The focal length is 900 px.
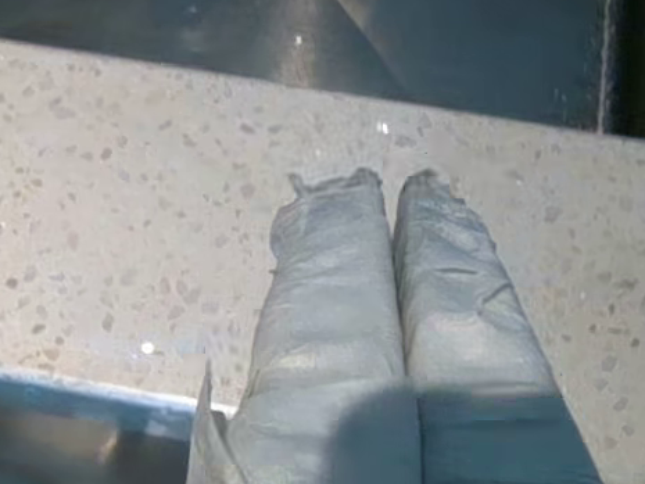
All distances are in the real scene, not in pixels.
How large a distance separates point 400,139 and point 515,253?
0.148ft

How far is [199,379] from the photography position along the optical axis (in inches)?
8.76

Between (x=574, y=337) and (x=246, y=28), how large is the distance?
37.0 centimetres

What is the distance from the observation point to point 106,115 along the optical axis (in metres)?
0.252

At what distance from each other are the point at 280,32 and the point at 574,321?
14.15 inches

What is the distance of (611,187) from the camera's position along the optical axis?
9.66 inches

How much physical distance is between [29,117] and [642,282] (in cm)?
17.3

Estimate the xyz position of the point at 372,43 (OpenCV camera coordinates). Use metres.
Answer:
(0.029, -0.119, 0.541)

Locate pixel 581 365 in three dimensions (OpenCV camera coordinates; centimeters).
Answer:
(6.4, 3.1, 22.6)

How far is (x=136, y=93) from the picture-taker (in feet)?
0.837

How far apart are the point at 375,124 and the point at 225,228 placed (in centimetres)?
5.2

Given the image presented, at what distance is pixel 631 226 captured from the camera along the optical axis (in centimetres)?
24.1

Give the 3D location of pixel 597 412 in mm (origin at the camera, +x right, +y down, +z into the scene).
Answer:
(67, 42, 221)

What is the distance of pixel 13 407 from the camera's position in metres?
0.233

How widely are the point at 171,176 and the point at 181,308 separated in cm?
3.8

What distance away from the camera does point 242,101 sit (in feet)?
0.837

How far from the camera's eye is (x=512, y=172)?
9.70 inches

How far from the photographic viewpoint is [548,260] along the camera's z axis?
0.236 metres
